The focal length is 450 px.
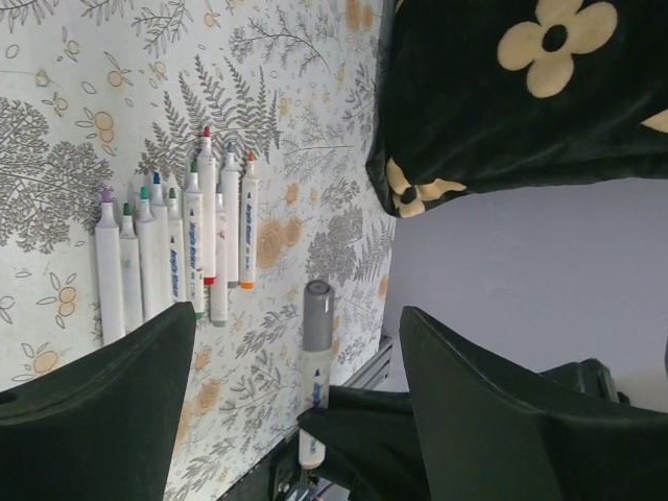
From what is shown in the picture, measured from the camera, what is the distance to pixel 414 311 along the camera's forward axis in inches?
5.44

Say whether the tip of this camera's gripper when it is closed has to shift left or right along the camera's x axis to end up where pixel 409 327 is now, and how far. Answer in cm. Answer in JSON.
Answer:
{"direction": "right", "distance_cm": 3.4}

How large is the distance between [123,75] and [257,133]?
13.1 centimetres

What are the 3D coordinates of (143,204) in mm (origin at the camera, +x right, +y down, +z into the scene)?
(-113, -27, 258)

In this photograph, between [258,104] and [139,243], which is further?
[258,104]

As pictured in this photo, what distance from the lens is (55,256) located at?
0.728 ft

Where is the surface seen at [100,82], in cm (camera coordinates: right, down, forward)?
(-12.3, -8.8, 22.8)

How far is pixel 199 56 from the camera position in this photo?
0.289 meters

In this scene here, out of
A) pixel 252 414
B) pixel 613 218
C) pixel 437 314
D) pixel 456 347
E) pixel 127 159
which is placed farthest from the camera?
pixel 437 314

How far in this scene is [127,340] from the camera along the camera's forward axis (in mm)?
104

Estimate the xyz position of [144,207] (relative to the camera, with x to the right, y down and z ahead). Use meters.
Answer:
(-0.113, -0.026, 0.259)

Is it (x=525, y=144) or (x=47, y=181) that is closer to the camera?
(x=47, y=181)

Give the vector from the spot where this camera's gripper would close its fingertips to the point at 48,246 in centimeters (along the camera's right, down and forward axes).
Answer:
(-13.4, -2.2, 6.9)

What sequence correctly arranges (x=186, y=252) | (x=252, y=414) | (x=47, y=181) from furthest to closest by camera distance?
(x=252, y=414) → (x=186, y=252) → (x=47, y=181)

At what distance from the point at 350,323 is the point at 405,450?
43.7 cm

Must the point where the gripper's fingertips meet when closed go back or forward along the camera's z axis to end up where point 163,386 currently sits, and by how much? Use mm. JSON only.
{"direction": "back", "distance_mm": 36}

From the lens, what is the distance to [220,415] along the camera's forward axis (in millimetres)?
383

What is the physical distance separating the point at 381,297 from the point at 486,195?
232mm

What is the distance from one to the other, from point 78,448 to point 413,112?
0.535m

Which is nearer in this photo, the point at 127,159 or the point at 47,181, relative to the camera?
the point at 47,181

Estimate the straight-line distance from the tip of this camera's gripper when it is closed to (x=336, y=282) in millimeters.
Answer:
413

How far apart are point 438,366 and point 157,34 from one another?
0.814 feet

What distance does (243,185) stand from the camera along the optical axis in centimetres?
34.9

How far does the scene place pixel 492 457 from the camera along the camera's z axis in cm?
8.0

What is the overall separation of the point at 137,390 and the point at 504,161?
0.543 metres

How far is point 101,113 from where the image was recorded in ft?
0.761

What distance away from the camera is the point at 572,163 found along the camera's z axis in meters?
0.560
